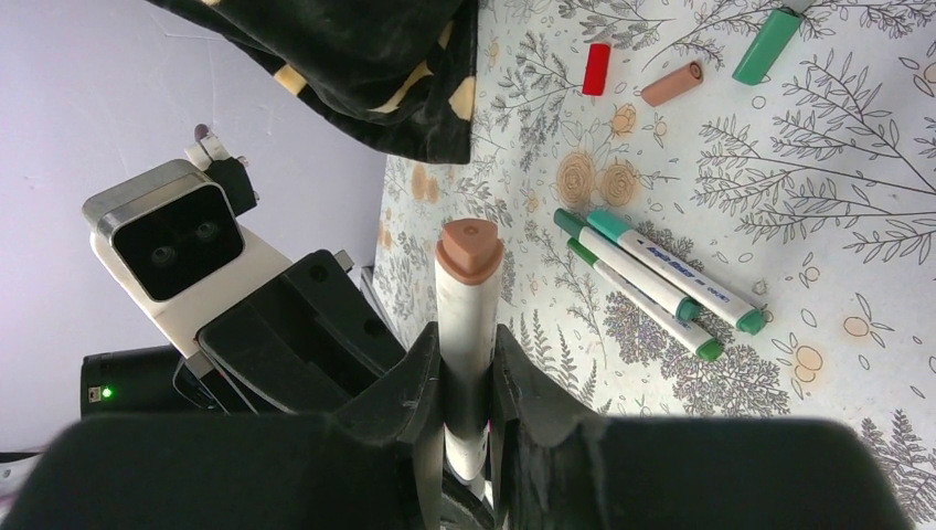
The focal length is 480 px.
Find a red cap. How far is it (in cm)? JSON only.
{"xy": [596, 69], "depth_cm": 29.9}
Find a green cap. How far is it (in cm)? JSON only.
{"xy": [767, 44], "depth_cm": 20.7}
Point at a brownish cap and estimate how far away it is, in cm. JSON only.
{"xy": [673, 83], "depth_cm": 25.0}
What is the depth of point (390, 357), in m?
0.187
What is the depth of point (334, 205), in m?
0.729
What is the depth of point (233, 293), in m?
0.197
